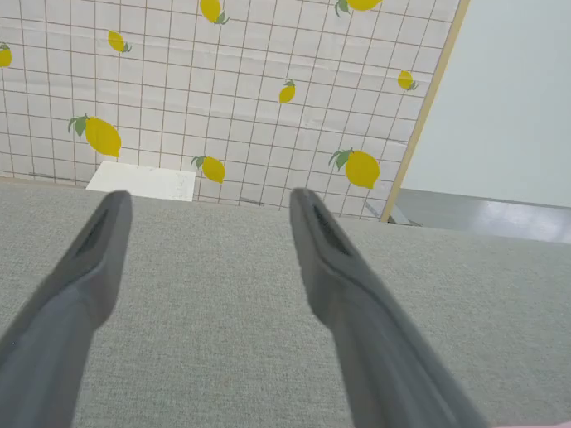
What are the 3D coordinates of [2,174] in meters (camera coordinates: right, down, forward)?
(-0.667, -0.090, 0.847)

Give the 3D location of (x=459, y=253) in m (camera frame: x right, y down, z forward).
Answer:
(0.162, 0.036, 0.437)

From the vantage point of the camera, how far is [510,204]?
132.5 centimetres

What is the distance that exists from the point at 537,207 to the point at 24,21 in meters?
1.44

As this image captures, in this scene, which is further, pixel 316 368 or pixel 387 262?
pixel 387 262

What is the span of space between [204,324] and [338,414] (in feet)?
0.31

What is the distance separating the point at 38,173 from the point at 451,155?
1.07m

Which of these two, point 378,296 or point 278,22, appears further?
point 278,22

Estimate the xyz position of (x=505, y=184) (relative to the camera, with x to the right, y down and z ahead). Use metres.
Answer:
(0.604, -0.089, 1.281)

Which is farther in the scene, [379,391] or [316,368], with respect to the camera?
[316,368]

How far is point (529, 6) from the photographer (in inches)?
40.01

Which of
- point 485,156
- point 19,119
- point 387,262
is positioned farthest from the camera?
point 485,156

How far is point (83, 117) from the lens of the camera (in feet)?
2.64

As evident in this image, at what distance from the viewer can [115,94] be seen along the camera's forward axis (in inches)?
31.12

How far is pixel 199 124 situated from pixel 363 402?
839 mm

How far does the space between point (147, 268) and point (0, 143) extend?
0.76 m

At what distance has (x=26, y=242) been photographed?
30.1cm

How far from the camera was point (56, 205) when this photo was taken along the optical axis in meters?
0.36

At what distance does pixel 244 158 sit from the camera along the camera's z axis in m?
0.92

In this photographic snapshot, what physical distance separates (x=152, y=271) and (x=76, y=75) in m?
0.65

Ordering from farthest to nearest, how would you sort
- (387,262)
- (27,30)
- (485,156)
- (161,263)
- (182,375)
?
(485,156)
(27,30)
(387,262)
(161,263)
(182,375)

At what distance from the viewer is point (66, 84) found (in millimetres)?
760

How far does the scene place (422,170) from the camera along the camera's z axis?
1.21 m
